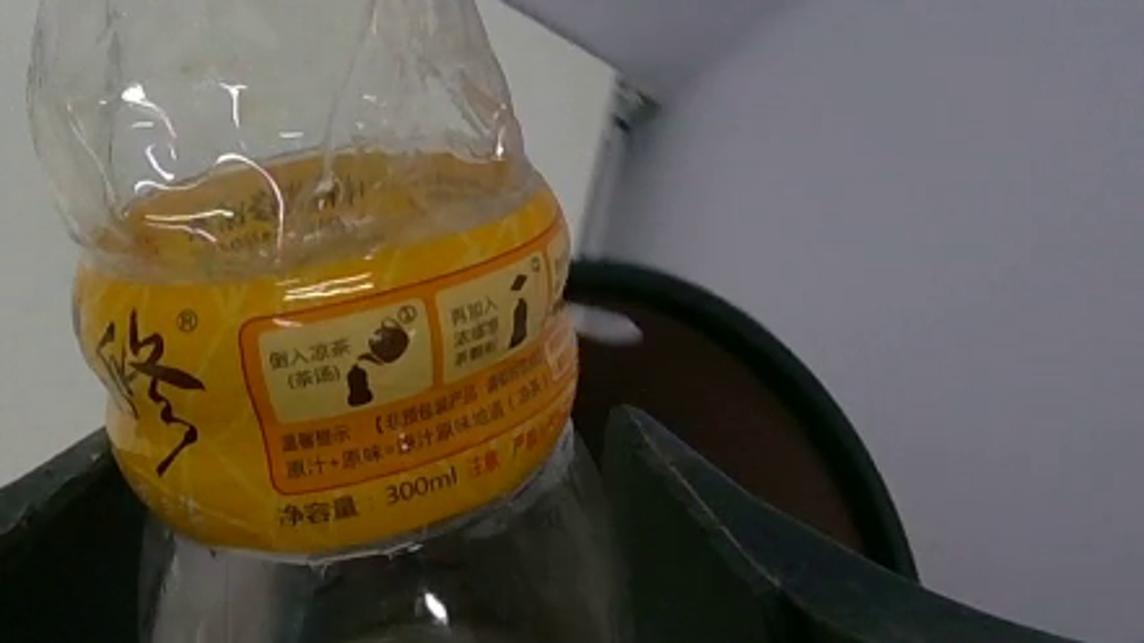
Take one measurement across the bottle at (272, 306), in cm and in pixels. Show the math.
Physical span: about 5.1 cm
Edge pixels: (81, 344), (567, 249)
Span in the image = sqrt((567 - 81)^2 + (344 - 249)^2) = 495 px
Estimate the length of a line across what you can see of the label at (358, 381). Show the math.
Physical span: about 5.0 cm
Edge pixels: (110, 425), (574, 343)
Span in the image = sqrt((574 - 110)^2 + (425 - 343)^2) = 471 px
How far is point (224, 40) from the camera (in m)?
0.098
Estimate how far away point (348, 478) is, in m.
0.096
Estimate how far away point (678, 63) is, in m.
0.644
